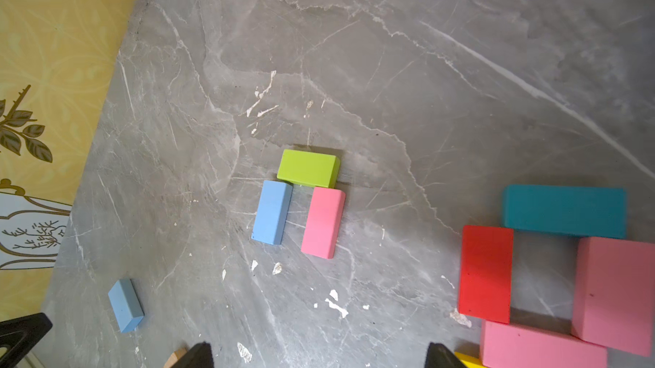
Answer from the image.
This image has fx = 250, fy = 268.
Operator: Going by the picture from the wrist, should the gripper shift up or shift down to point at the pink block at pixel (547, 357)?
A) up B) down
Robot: B
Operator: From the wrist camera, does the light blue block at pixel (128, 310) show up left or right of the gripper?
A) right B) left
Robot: B
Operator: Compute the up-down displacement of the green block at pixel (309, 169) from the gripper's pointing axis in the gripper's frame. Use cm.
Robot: up: 2.0 cm
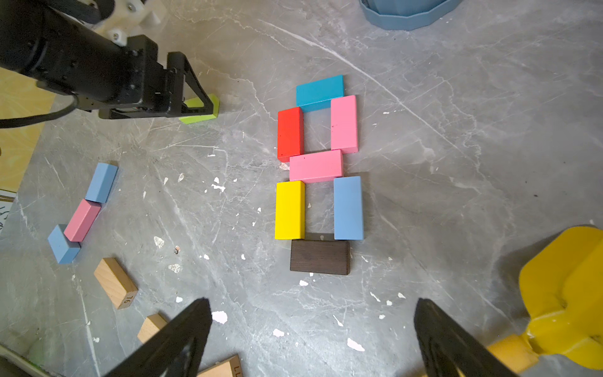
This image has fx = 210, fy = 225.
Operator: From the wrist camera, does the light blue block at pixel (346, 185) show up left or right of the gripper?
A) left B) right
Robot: B
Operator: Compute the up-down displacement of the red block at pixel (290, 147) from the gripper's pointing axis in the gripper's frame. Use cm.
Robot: up: 1.8 cm
